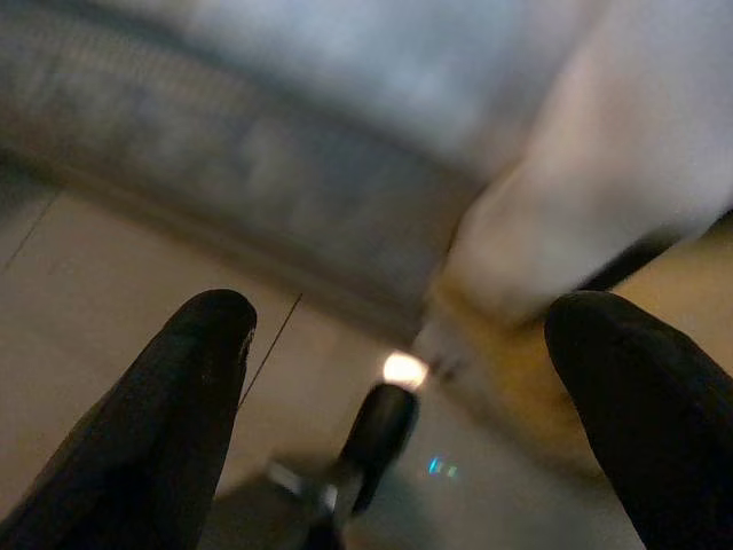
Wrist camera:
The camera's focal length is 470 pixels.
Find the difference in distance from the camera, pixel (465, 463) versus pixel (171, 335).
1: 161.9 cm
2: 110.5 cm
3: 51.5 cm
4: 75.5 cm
3: 51.5 cm

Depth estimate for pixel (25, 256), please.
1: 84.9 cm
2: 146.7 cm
1: 84.9 cm

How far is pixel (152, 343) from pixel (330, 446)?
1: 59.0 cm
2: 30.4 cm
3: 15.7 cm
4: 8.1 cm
1: 59.0 cm

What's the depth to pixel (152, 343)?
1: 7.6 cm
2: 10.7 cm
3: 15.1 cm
1: 7.6 cm

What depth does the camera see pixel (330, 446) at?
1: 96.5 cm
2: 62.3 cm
2: 62.3 cm

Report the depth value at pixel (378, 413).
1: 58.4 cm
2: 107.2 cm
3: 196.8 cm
1: 58.4 cm

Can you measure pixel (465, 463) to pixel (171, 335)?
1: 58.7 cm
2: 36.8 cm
1: 58.7 cm

